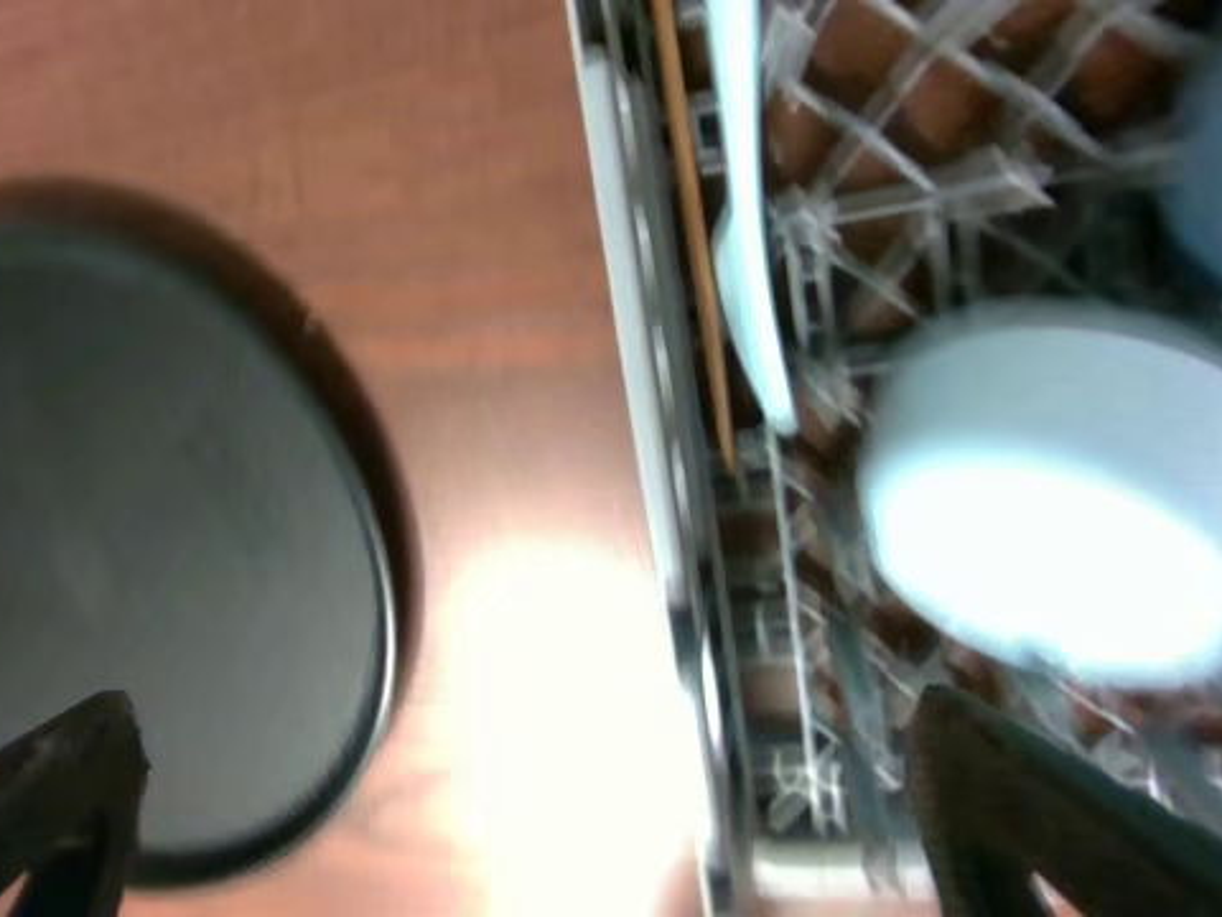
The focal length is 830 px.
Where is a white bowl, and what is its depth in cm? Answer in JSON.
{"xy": [1101, 482], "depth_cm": 20.2}
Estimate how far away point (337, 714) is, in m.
0.413
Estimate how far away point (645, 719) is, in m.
0.380
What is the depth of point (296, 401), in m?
0.372
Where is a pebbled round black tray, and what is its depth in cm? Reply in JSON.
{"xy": [82, 520], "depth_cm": 42.4}
